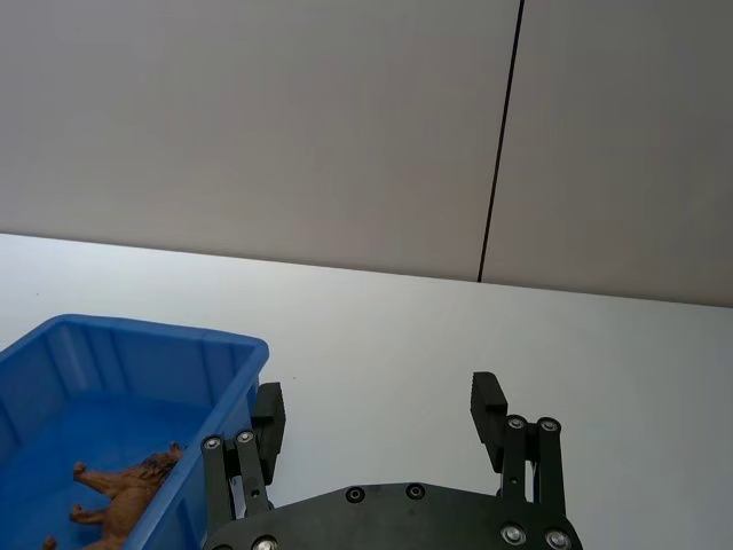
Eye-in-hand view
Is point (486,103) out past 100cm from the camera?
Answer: No.
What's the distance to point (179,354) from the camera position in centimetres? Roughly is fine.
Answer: About 34cm.
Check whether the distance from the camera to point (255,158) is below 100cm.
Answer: Yes.
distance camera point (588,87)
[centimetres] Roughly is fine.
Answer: About 45cm.
